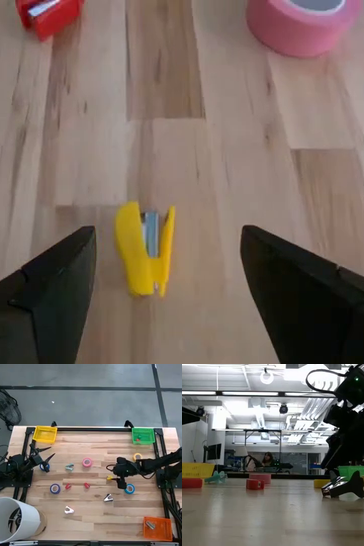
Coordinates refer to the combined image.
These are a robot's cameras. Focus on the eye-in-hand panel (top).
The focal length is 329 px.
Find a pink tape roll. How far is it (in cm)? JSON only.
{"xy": [302, 20], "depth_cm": 19.1}
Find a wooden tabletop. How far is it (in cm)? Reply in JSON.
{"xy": [218, 202], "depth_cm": 16.3}
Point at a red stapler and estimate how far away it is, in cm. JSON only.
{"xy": [48, 15], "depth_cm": 18.8}
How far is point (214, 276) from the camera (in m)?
0.149
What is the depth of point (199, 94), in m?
0.188
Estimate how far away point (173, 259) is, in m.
0.151
